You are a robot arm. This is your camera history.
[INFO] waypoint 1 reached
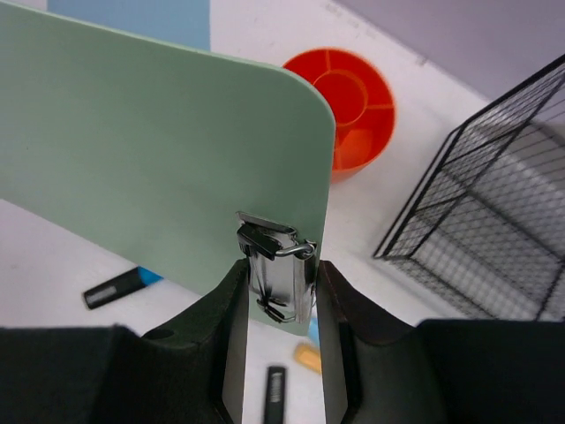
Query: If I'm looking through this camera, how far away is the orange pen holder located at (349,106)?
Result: 40.1 cm.
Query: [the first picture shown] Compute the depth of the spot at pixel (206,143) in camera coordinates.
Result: 11.9 cm.
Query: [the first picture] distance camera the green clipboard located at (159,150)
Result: 13.1 cm.
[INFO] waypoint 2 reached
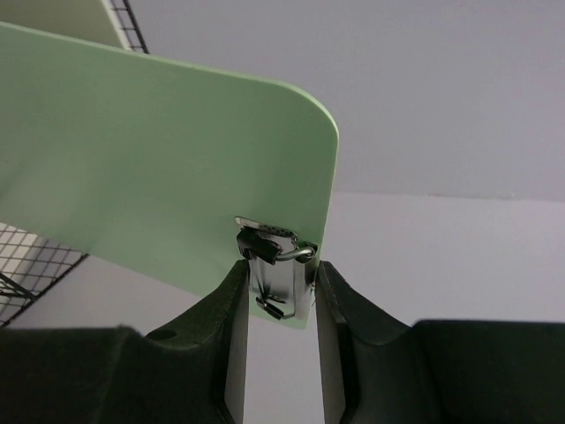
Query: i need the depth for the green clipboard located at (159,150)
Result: 12.7 cm.
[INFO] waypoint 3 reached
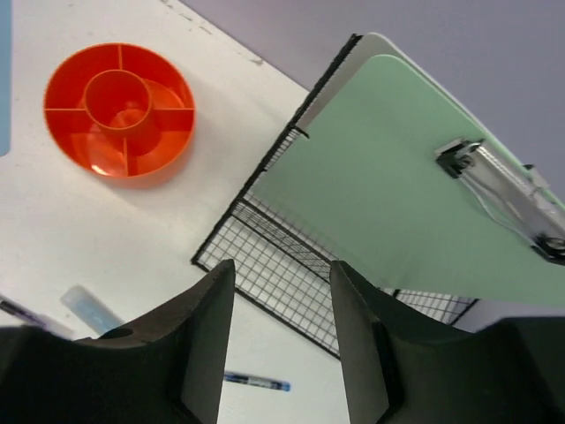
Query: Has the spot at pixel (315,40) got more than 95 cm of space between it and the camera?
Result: No.
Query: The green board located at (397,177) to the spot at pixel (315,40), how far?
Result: 27.8 cm.
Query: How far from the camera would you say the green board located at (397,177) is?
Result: 22.7 cm.
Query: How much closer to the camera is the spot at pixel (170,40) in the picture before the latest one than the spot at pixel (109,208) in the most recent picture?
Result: 8.4 cm.
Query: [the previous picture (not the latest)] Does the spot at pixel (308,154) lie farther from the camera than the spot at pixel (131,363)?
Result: Yes.
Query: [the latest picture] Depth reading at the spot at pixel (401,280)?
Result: 39.4 cm.
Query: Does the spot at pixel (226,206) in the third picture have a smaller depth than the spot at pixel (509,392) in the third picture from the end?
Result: No.
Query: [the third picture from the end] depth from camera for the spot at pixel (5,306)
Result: 40.9 cm.
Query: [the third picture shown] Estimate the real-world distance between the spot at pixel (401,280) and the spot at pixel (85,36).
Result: 50.5 cm.
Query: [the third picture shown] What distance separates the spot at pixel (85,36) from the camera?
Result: 45.1 cm.
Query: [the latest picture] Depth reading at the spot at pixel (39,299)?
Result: 40.4 cm.
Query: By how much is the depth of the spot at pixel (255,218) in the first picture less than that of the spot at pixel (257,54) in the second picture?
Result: 22.0 cm.
